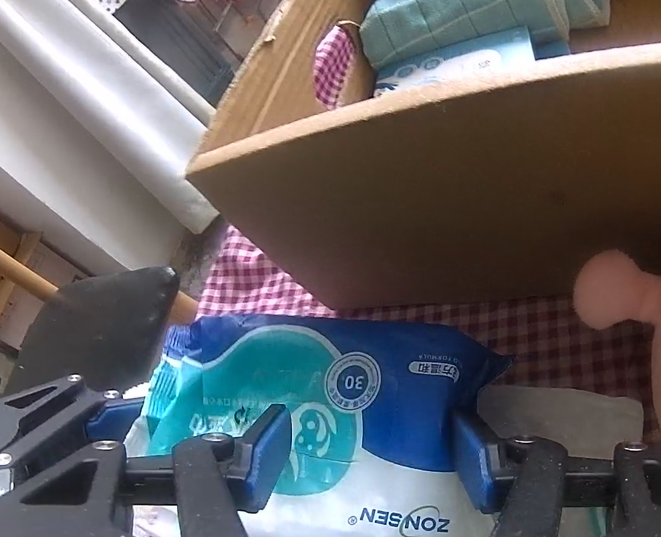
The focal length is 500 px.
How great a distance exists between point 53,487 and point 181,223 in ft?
4.079

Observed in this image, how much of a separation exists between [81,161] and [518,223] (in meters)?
1.106

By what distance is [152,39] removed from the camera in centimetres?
124.0

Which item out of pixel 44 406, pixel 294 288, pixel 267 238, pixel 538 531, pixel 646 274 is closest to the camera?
pixel 538 531

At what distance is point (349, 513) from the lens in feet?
0.416

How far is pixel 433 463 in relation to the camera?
0.415 ft

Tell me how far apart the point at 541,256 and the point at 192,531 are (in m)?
0.159

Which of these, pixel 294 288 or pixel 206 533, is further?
pixel 294 288

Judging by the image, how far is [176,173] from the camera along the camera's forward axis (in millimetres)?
1099

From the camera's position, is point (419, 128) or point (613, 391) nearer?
point (419, 128)

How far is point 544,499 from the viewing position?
6.8 cm

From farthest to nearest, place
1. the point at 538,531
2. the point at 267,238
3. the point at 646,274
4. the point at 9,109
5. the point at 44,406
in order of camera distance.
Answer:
the point at 9,109 → the point at 267,238 → the point at 44,406 → the point at 646,274 → the point at 538,531

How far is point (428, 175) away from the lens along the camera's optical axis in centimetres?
15.8

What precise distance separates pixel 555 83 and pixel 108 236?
117.2 centimetres

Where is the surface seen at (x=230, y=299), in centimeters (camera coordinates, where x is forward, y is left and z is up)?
(31.3, 6.3, -1.9)

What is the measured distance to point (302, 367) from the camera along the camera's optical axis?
168mm

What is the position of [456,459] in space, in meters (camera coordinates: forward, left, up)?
(0.117, -0.032, -0.048)

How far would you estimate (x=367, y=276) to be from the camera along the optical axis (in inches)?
8.77

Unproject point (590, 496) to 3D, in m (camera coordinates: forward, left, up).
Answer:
(0.077, -0.048, -0.042)

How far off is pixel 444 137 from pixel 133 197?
3.734 feet

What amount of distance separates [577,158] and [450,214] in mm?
51

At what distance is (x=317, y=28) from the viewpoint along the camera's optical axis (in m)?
0.281

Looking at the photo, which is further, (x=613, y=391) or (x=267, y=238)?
(x=267, y=238)
